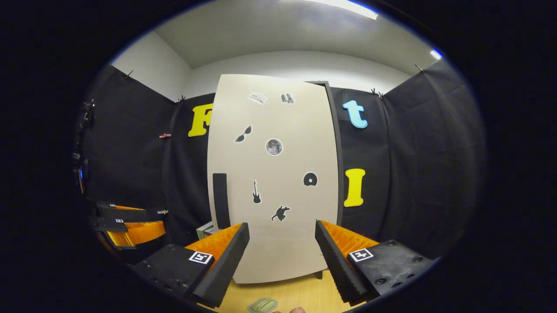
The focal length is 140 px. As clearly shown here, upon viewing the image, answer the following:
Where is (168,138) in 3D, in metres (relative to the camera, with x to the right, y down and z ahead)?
(-0.700, -0.150, 0.659)

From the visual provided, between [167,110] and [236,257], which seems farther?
[167,110]

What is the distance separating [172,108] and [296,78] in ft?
3.457

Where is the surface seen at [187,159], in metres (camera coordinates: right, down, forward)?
(-0.534, -0.003, 0.686)

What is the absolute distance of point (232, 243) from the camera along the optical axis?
9.2 centimetres

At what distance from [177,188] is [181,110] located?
0.568m

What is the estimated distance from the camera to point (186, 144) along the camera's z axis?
694mm

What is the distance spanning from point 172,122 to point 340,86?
4.803 feet

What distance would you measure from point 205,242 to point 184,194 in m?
0.806

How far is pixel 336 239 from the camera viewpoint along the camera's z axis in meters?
0.092

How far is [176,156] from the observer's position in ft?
2.235

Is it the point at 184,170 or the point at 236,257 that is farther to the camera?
the point at 184,170

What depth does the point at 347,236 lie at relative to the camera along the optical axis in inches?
3.62

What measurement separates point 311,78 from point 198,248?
141.6cm

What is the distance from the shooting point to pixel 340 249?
75 millimetres

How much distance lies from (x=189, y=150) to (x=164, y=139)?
22.6 centimetres

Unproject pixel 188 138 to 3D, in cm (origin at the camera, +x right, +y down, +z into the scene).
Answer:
(-54.7, -14.3, 70.3)

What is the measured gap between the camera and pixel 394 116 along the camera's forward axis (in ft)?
2.296

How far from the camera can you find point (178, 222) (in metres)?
0.658

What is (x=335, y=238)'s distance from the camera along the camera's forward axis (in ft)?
0.306
